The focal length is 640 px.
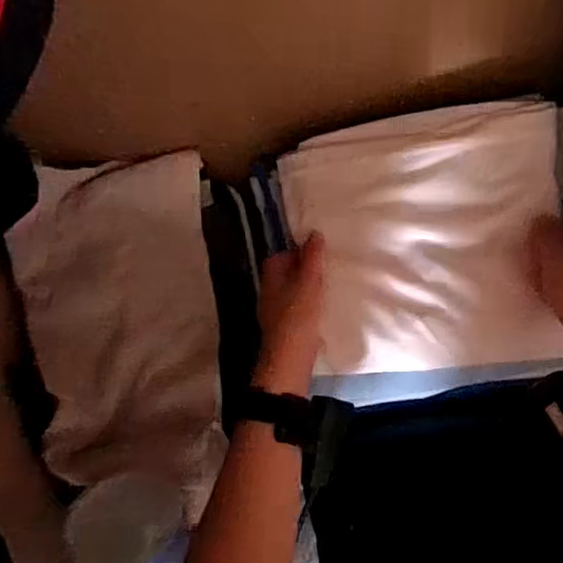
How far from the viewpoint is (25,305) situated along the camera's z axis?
1.983 feet

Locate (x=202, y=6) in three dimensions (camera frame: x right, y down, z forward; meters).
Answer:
(-0.061, -0.219, 0.553)

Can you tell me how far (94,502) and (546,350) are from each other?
393 millimetres

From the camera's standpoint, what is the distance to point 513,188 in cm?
50.0

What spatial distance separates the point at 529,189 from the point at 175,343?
13.22 inches

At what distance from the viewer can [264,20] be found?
564 millimetres

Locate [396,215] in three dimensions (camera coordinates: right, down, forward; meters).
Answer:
(0.094, -0.054, 0.523)

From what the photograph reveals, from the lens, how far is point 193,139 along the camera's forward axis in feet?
1.975

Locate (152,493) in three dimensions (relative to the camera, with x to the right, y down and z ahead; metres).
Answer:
(-0.110, 0.181, 0.549)

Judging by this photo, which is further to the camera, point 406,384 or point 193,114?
point 193,114

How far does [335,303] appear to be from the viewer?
0.532m

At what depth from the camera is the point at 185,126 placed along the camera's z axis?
1.958ft

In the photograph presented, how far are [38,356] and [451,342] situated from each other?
1.200ft

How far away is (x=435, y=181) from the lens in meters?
0.515

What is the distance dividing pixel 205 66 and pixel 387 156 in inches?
6.97

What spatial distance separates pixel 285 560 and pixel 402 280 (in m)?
0.238

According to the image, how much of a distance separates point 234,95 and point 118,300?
0.212m

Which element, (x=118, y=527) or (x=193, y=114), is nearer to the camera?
(x=118, y=527)

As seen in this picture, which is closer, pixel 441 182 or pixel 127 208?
pixel 441 182

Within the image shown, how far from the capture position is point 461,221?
1.680 feet

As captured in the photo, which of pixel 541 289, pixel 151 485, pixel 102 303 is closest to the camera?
pixel 541 289

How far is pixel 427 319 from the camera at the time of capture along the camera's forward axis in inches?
20.65

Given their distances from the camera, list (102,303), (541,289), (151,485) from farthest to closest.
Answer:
(102,303) > (151,485) > (541,289)
